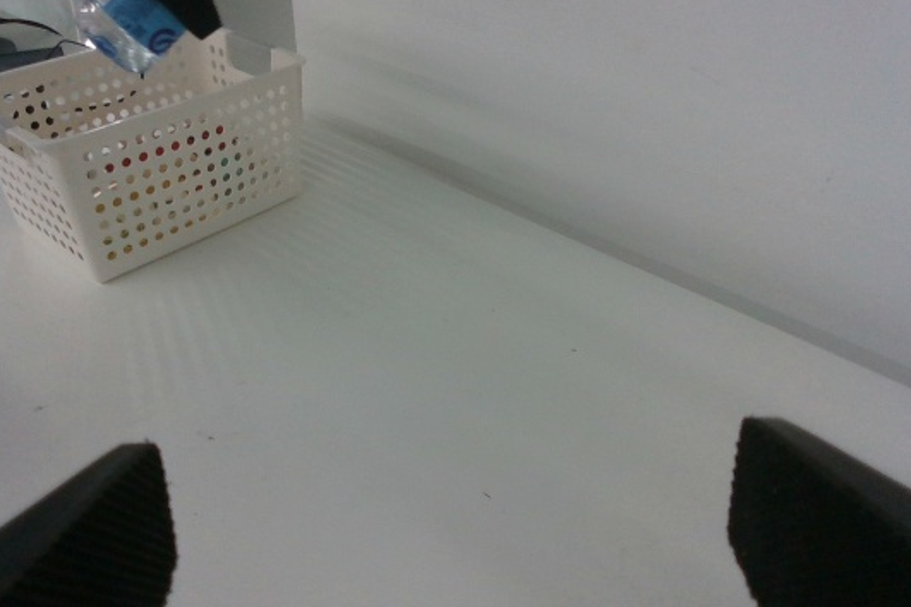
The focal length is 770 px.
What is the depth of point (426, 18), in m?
0.847
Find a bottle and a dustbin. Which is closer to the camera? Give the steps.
Bottle: pixel (132, 24), depth: about 54.7 cm
Dustbin: pixel (150, 170), depth: about 69.0 cm
Comparison: 54.7 < 69.0
Closer: bottle
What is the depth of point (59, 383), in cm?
59.8
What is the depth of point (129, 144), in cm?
66.0
